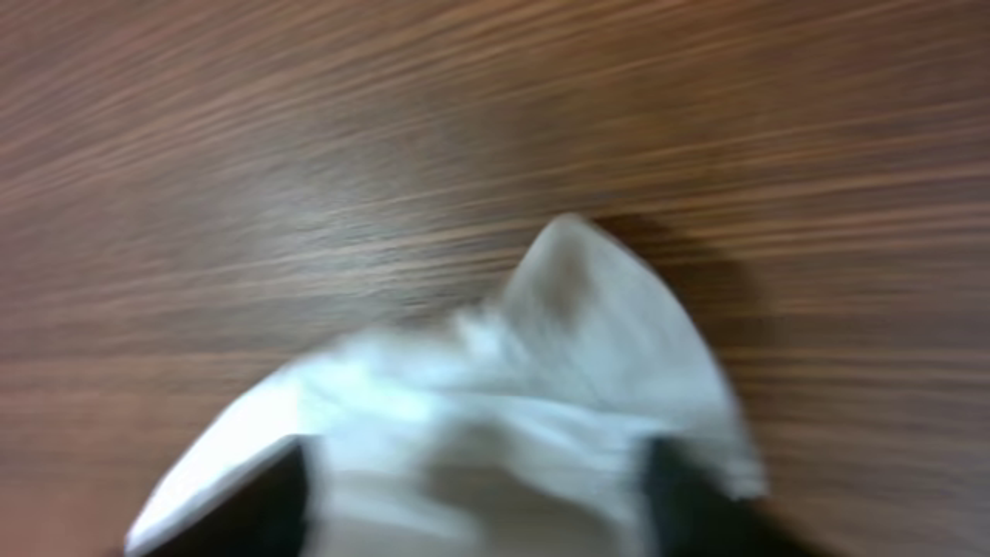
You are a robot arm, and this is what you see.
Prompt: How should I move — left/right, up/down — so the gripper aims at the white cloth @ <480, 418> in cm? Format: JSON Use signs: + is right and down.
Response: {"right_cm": -0.2, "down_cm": -0.2}

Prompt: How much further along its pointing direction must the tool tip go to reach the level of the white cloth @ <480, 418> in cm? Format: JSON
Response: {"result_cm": 1.0}

